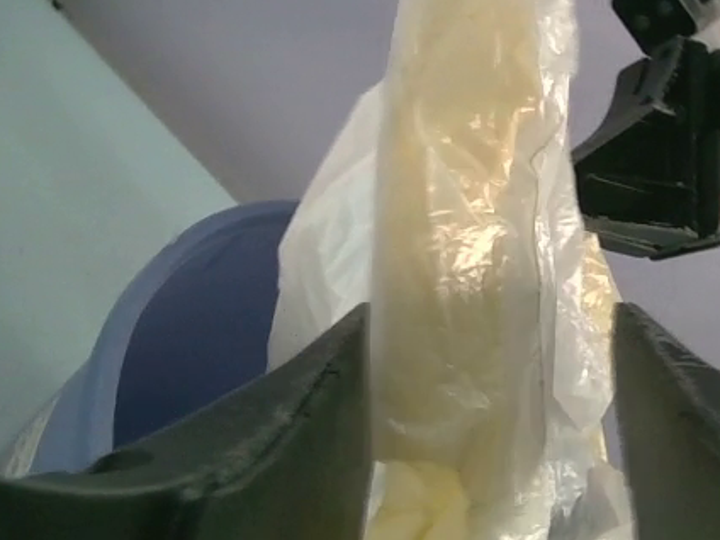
Along the viewing direction, how far away is the spot at (354, 51)? -> 27.8 inches
what is distance between the spot at (428, 206) and the spot at (664, 118) -> 8.7 inches
The spot at (506, 230) — depth? -> 5.6 inches
Which of these two is further from the camera: the spot at (664, 118), the spot at (60, 5)? -> the spot at (60, 5)
Tell me whether the spot at (428, 206) is closer to the camera than the spot at (209, 121). (Y/N) -> Y
Tell me the distance between the spot at (209, 121) and the spot at (60, 5). -> 7.0 inches
What's the camera's distance to the spot at (63, 158)? -> 24.6 inches
